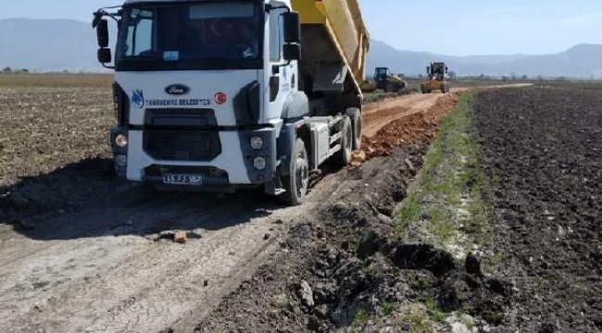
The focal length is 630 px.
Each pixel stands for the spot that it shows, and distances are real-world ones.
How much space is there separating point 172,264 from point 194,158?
209cm

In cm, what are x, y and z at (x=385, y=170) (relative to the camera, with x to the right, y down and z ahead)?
(162, 8, 1203)

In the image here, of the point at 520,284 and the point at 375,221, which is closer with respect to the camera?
the point at 520,284

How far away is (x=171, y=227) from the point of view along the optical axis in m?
8.39

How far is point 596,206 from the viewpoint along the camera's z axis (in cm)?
930

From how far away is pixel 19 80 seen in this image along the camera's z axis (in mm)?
69125

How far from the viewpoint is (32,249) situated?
7.40m

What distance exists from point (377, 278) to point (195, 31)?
4.44m

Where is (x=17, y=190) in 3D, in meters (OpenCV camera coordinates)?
(-4.29, 0.36, 9.49)

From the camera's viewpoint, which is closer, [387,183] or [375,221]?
[375,221]

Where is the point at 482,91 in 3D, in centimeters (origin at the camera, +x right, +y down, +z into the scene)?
(1618, -671, 5588)

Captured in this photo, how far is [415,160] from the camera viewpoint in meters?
14.1

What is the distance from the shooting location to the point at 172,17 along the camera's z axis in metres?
8.66

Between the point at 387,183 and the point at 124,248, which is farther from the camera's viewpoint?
the point at 387,183

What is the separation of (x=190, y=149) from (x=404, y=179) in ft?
15.3

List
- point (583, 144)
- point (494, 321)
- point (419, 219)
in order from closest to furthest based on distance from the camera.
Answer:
point (494, 321) < point (419, 219) < point (583, 144)

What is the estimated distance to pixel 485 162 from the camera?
1324cm

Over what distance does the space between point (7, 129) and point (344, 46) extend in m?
9.65

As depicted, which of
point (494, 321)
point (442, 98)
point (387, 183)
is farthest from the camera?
point (442, 98)

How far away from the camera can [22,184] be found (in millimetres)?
9938

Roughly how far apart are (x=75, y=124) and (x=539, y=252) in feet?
49.1

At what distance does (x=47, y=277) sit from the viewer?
6.41 metres

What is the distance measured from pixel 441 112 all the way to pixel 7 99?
66.6 ft
